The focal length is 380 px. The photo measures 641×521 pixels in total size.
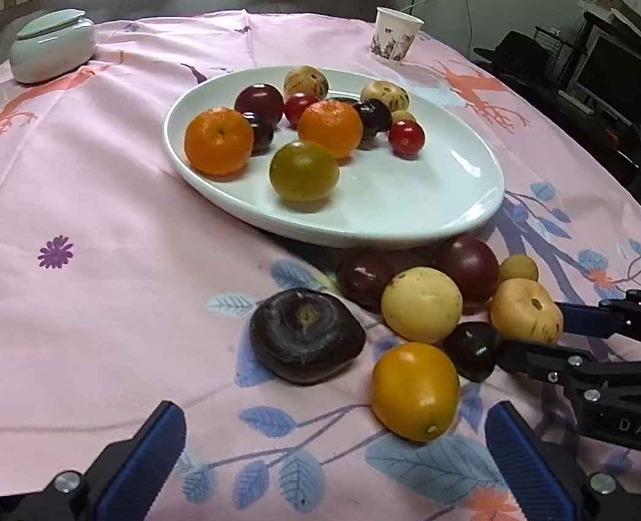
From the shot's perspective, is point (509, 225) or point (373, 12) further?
point (373, 12)

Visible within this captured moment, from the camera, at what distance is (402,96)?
0.322m

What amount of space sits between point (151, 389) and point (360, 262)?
115 millimetres

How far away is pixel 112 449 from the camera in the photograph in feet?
0.249

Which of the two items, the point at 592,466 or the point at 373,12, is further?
the point at 373,12

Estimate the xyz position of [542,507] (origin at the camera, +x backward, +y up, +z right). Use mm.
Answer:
(-63, -57, 52)

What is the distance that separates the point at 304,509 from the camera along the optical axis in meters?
0.121

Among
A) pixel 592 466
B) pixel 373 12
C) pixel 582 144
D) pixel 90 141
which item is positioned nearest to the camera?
pixel 592 466

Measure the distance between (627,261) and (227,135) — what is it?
0.355 m

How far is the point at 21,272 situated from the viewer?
171 millimetres

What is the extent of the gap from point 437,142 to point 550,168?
6.02 inches

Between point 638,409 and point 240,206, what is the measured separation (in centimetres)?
19.4

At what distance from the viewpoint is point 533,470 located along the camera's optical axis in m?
0.071

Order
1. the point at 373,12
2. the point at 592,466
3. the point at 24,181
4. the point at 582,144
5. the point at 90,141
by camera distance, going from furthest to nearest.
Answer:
the point at 373,12 > the point at 582,144 > the point at 90,141 > the point at 24,181 > the point at 592,466

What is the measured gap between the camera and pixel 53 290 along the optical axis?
16.8 centimetres

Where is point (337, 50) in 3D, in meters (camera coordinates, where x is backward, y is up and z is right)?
(-0.520, 0.327, 0.023)

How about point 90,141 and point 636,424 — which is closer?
point 636,424

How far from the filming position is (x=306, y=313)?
162 mm

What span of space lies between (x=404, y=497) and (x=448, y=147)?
284mm

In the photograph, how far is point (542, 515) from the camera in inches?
2.44

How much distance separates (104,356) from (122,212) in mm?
103

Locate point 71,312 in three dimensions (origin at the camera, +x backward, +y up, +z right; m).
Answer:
(-0.162, -0.023, -0.128)

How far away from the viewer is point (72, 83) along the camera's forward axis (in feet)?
1.175
